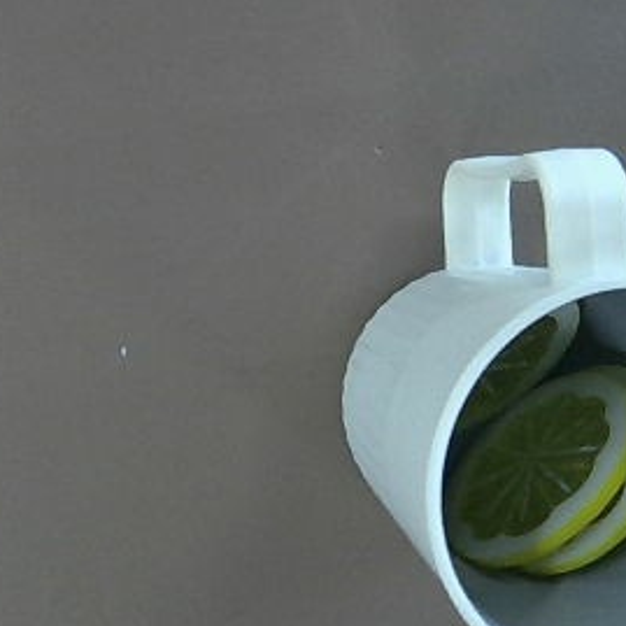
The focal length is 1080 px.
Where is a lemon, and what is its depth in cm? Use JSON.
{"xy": [555, 461], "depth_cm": 27.1}
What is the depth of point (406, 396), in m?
0.245
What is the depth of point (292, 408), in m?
0.307
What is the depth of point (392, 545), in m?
0.312
